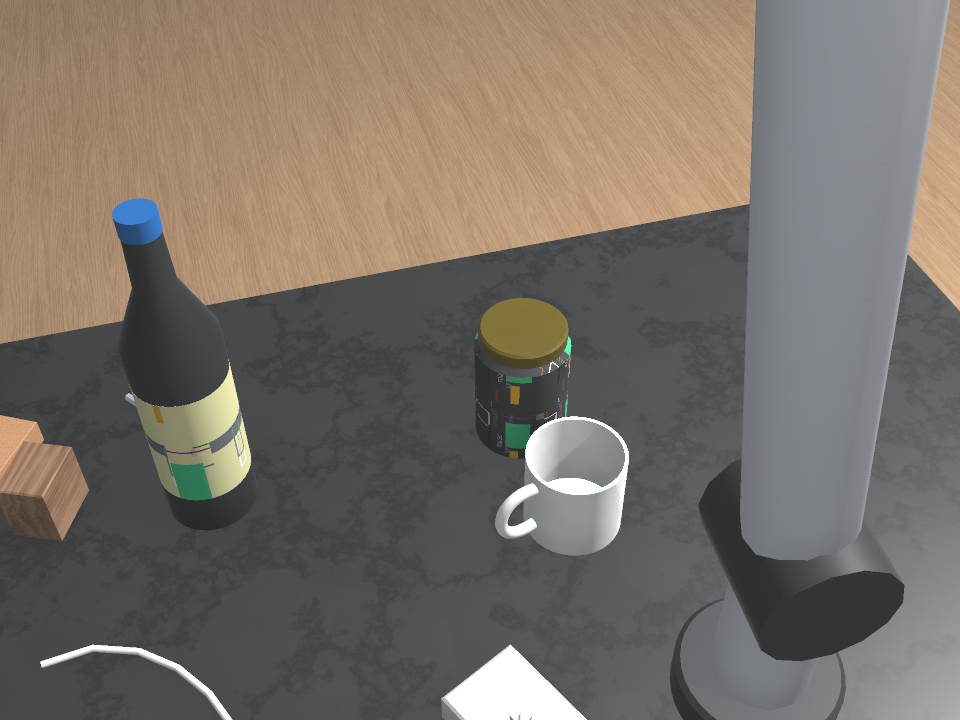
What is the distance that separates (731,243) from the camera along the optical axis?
119.4cm

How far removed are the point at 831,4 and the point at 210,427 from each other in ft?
1.932

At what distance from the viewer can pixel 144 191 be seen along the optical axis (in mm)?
2608

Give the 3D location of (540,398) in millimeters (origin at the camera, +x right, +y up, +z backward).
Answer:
(51, -32, -918)

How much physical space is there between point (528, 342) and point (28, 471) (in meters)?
0.419

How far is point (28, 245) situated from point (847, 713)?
2.159m

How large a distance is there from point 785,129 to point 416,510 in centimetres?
56.8

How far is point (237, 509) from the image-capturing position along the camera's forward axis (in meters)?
0.920

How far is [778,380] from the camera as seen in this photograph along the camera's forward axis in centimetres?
54.3

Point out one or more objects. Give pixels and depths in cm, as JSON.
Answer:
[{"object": "mug", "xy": [574, 468], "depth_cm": 94.5}, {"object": "bottle", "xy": [181, 381], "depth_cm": 80.2}]

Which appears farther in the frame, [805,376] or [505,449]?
[505,449]

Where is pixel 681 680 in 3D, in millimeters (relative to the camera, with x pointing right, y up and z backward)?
(143, -228, -782)

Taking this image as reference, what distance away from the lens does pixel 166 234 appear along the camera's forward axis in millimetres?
2487

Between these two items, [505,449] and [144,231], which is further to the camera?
[505,449]

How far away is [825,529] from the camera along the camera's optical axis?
61.8 centimetres

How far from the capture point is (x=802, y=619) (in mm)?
652

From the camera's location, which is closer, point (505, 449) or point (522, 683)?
point (522, 683)

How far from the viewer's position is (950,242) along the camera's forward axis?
2445 millimetres
